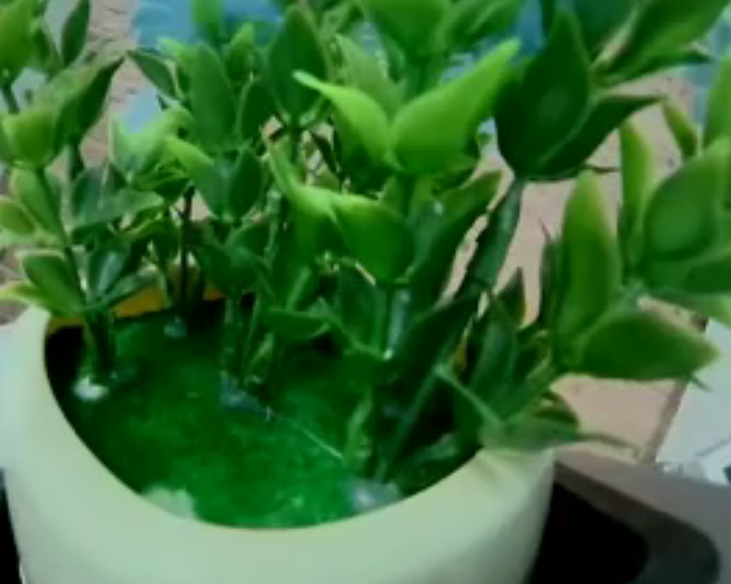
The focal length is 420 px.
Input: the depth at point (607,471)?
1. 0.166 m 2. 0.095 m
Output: 2
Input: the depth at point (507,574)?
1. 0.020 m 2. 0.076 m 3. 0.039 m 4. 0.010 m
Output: 2
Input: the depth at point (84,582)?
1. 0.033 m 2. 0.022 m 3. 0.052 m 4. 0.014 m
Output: 3
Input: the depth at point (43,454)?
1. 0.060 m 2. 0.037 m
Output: 1
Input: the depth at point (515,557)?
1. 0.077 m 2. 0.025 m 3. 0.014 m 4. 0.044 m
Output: 1
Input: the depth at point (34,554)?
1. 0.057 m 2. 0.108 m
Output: 1
